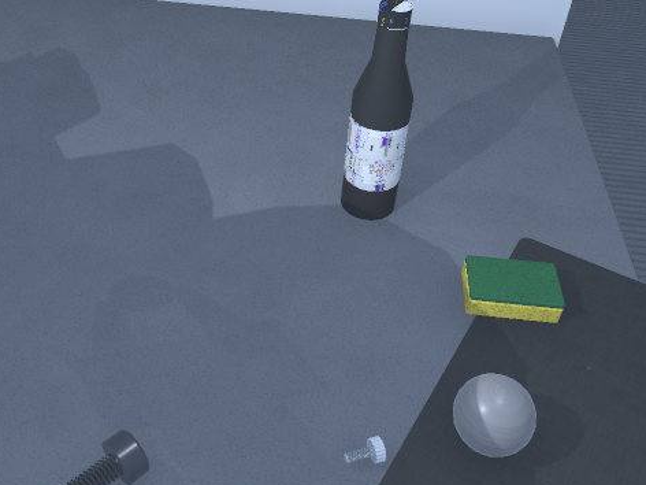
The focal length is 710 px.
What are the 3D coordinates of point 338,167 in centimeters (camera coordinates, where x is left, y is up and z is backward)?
(-1.8, 8.8, -83.4)

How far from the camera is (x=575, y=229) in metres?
0.782

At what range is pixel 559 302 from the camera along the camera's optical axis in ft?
2.171

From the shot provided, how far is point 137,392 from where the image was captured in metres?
0.588

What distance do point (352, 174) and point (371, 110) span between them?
0.278 ft

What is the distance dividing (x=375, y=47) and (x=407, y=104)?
6.4 cm

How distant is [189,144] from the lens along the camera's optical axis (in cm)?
84.8

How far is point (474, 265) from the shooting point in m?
0.690

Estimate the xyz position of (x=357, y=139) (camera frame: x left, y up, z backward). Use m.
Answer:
(-0.035, 0.103, -0.708)

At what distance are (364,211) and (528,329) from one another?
0.207m

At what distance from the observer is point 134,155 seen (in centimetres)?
82.5

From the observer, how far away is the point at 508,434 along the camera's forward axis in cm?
53.1

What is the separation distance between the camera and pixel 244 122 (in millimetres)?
891

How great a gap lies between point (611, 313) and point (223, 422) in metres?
0.383

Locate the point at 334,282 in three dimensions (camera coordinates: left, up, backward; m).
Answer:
(-0.011, -0.039, -0.697)

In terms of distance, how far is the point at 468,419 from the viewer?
0.540 m
